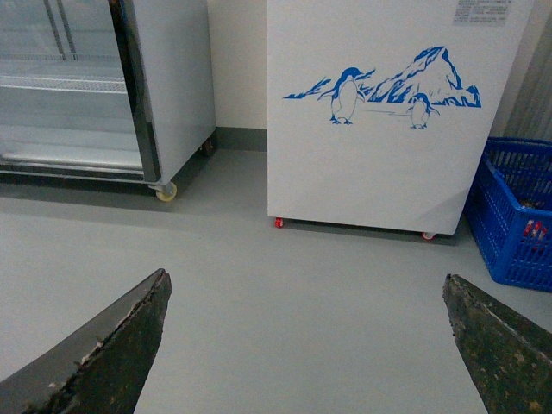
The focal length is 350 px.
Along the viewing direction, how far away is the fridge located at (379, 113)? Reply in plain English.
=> The camera is separated from the fridge located at (379, 113) by 74.1 centimetres.
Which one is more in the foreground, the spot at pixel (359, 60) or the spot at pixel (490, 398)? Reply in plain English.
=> Between the spot at pixel (359, 60) and the spot at pixel (490, 398), the one more in the foreground is the spot at pixel (490, 398).
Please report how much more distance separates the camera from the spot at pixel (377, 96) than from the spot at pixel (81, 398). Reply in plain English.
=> The camera's distance to the spot at pixel (377, 96) is greater than its distance to the spot at pixel (81, 398) by 66.3 centimetres.
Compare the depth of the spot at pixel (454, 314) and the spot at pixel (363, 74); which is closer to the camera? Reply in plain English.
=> Measured from the camera, the closer of the spot at pixel (454, 314) and the spot at pixel (363, 74) is the spot at pixel (454, 314).
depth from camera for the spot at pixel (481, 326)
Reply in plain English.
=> Measured from the camera, the spot at pixel (481, 326) is 8.3 centimetres away.
